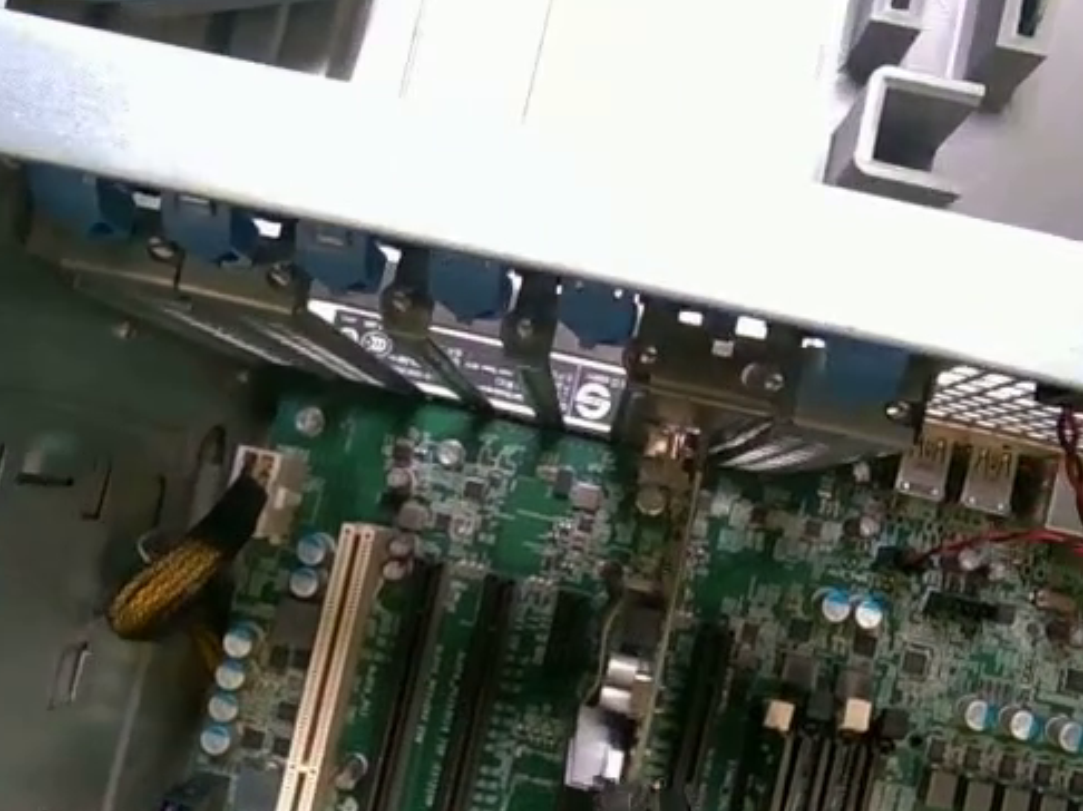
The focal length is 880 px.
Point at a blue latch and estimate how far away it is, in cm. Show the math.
Location: (344, 259)
Endpoints: (296, 252), (383, 270)
Size in the image = √((383 − 296)² + (270 − 252)²) = 89 px
Physical size ≈ 1.3 cm
Distance = focal length × physical size ÷ size in the image = 880 × 1.3 ÷ 89 = 12.9 cm
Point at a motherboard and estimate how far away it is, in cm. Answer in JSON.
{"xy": [498, 618], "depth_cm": 24.0}
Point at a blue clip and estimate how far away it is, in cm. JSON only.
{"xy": [81, 203], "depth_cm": 13.1}
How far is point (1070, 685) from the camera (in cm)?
24.6
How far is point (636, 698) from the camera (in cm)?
18.2
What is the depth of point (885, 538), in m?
0.248
